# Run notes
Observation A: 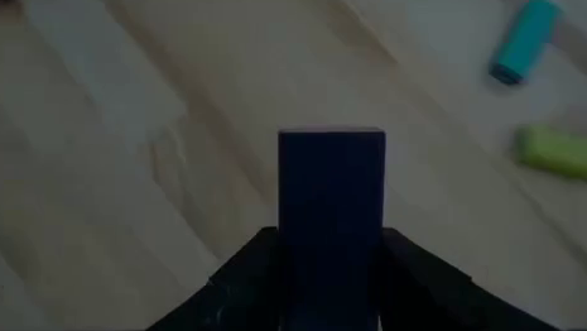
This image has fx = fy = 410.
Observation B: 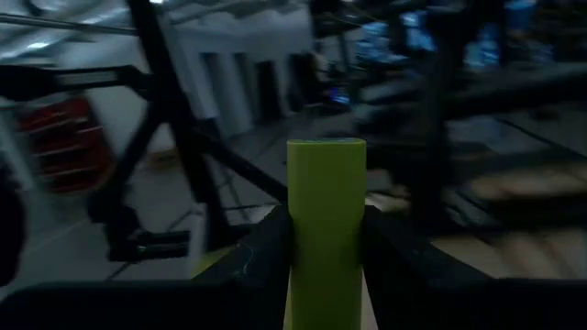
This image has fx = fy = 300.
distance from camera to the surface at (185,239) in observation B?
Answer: 61.6 cm
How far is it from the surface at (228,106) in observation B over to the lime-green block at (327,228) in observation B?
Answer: 577.4 cm
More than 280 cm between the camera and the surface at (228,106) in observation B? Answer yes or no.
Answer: Yes
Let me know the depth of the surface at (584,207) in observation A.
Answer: 27.7 cm
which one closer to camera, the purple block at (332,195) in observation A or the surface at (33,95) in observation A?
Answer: The purple block at (332,195) in observation A
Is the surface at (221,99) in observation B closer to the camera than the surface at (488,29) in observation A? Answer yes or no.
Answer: No
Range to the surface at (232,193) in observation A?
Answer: 26.0 cm
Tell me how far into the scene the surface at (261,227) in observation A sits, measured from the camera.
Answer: 25.5 cm
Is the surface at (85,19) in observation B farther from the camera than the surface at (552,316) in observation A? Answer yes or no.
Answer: Yes
